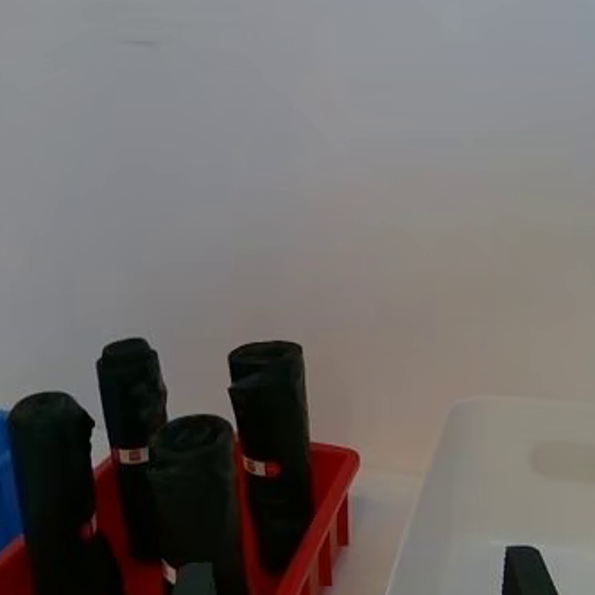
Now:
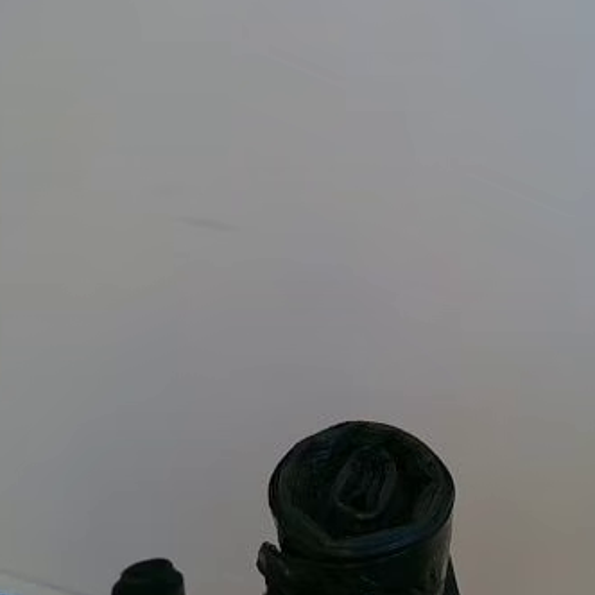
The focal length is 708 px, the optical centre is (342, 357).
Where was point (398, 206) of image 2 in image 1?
[321, 16]
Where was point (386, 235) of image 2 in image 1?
[311, 45]
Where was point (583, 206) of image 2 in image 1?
[484, 6]
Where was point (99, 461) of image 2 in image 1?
[56, 289]
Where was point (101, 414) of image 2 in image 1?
[54, 244]
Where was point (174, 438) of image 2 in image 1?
[127, 258]
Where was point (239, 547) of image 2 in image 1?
[196, 353]
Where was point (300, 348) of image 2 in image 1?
[239, 160]
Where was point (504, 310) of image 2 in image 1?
[419, 108]
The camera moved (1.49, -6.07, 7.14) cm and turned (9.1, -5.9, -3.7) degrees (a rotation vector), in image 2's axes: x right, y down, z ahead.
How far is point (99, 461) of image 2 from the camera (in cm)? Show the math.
In image 1: (56, 289)
Lens distortion: small
With the camera's turn undone = (56, 289) rotated by (-9.1, 5.9, 3.7) degrees = (140, 387)
Disparity in y = 387 − 461 = -74 px
Pixels from centre = 387 − 357 = 30 px
Depth = (focal length × move down − pixels from centre × move ahead) ÷ disparity = (708 × (-6.07) − 30 × 7.14) ÷ (-74) = (-4297.56 − 214.2) ÷ (-74) = -4511.76 ÷ (-74) = 61.0 cm
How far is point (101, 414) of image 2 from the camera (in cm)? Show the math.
In image 1: (54, 244)
Lens distortion: small
With the camera's turn undone = (54, 244) rotated by (-9.1, 5.9, 3.7) degrees = (143, 344)
Disparity in y = 344 − 414 = -70 px
Pixels from centre = 344 − 357 = -13 px
Depth = (focal length × move down − pixels from centre × move ahead) ÷ disparity = (708 × (-6.07) − (-13) × 7.14) ÷ (-70) = (-4297.56 − (-92.82)) ÷ (-70) = -4204.74 ÷ (-70) = 60.1 cm
